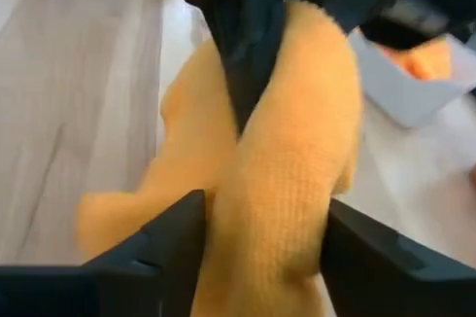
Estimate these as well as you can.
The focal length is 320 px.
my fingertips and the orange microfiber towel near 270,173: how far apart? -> Right now, the orange microfiber towel near 270,173 is 0.025 m from the gripper tips.
